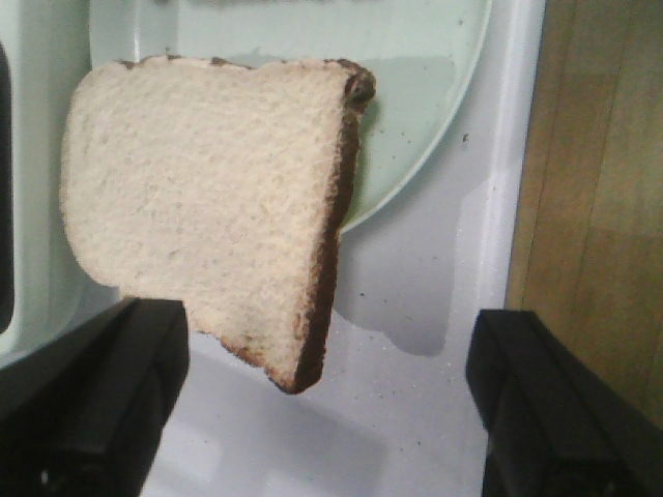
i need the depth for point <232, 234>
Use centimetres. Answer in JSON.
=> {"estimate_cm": 18.6}
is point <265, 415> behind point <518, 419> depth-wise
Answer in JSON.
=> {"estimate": true}
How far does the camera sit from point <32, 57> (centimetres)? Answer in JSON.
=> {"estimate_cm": 21.6}
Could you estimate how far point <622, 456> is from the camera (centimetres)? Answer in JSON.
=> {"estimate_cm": 6.9}
